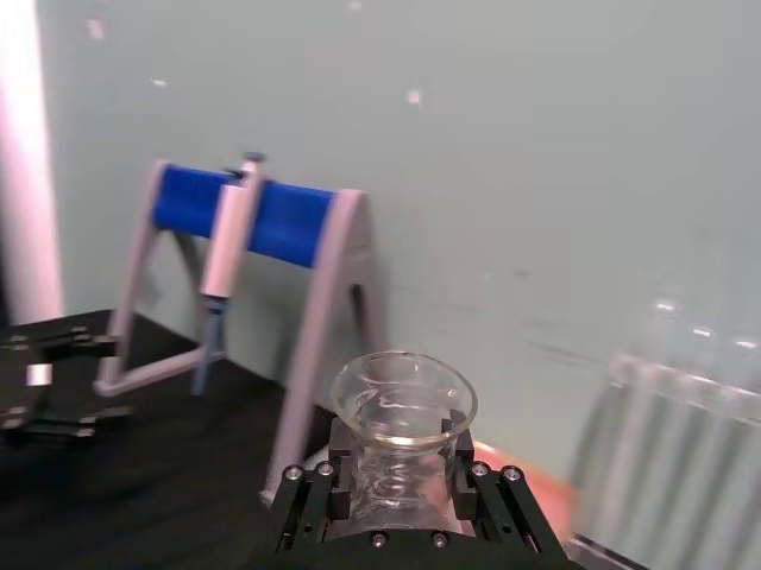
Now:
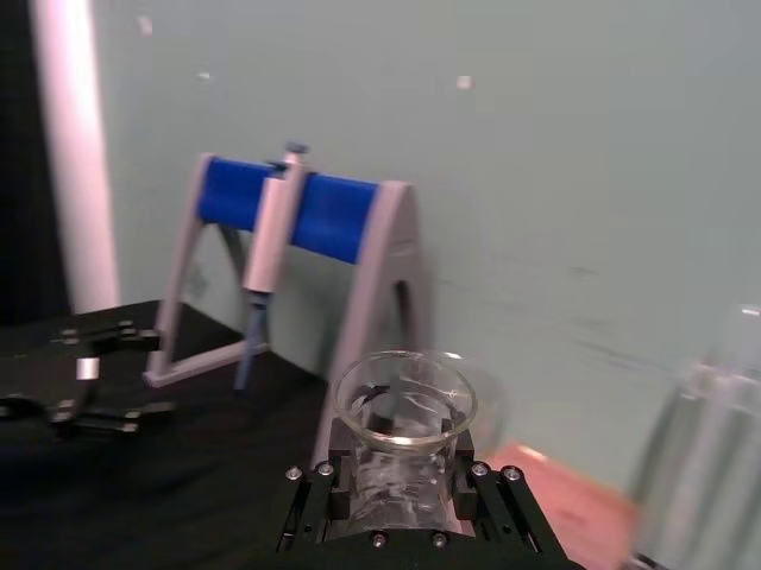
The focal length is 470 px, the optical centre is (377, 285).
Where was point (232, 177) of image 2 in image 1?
[188, 184]
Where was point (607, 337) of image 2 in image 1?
[547, 335]
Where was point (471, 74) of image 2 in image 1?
[423, 87]
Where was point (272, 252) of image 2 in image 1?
[230, 257]
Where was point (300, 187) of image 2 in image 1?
[258, 194]
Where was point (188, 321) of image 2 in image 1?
[140, 330]
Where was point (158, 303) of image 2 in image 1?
[109, 312]
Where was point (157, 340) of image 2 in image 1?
[113, 345]
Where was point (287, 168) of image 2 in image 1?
[245, 175]
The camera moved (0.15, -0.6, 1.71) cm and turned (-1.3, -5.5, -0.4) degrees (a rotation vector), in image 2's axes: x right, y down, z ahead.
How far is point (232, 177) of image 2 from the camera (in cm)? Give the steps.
In image 1: (188, 184)
Lens distortion: small
Corrected for the turn = (188, 184) rotated by (1.3, 5.5, 0.4) degrees = (239, 175)
Parallax in x = 239 - 232 = 7 px, too small to triangulate
Estimated depth ≈ 50.0 cm
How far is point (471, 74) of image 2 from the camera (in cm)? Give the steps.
In image 1: (423, 87)
Lens distortion: small
Corrected for the turn = (423, 87) rotated by (1.3, 5.5, 0.4) degrees = (471, 72)
Parallax in y = 72 - 74 = -2 px, too small to triangulate
Estimated depth ≈ 40.4 cm
